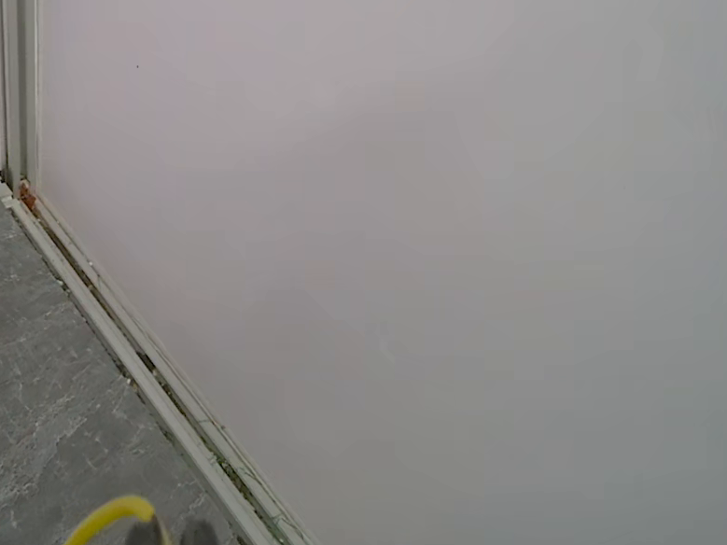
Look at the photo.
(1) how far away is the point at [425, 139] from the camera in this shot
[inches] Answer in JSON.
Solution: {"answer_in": 13.2}
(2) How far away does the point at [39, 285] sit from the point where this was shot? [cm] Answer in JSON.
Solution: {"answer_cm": 51.4}
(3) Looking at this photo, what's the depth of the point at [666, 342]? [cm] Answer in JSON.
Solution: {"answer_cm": 30.6}
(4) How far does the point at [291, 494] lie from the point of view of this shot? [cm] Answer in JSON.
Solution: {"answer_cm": 50.2}
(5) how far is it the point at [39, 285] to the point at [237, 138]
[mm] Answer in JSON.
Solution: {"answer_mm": 246}
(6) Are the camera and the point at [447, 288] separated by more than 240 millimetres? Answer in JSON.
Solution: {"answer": true}
